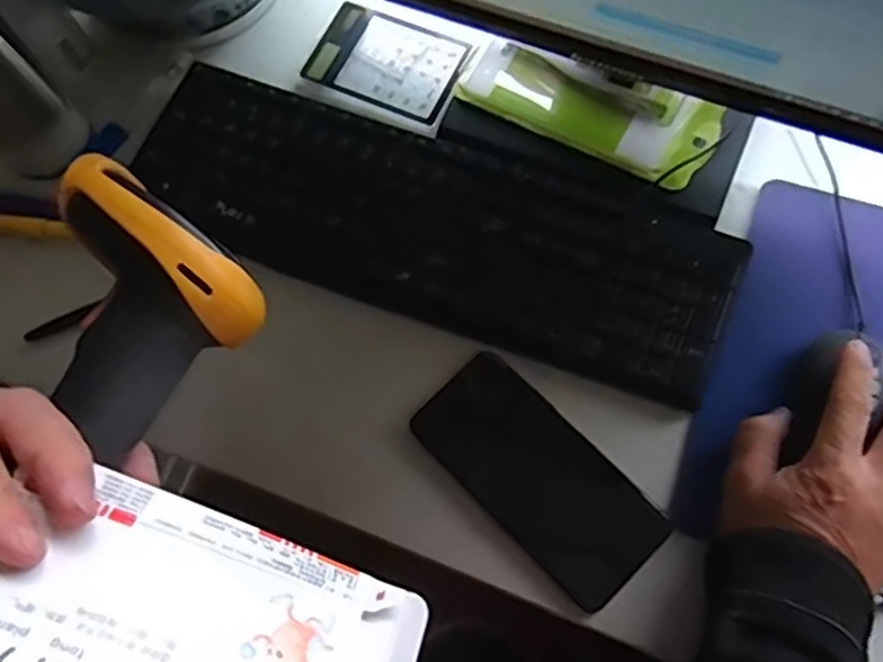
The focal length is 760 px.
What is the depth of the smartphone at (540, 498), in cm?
47.0
